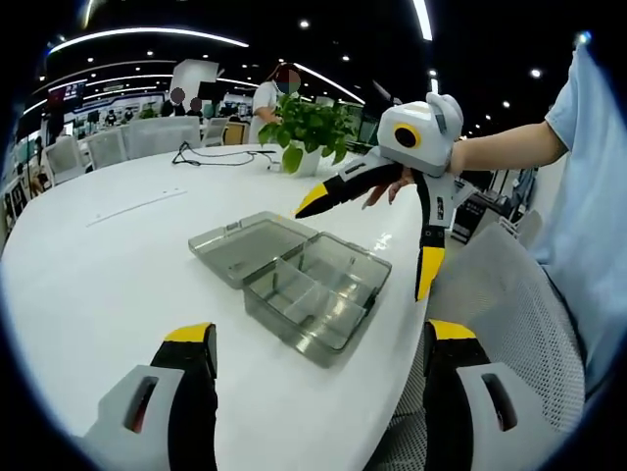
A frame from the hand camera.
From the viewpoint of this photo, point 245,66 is 3.72 metres away.
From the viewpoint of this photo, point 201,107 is 2.74 metres away.
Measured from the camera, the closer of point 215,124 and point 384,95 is point 384,95.
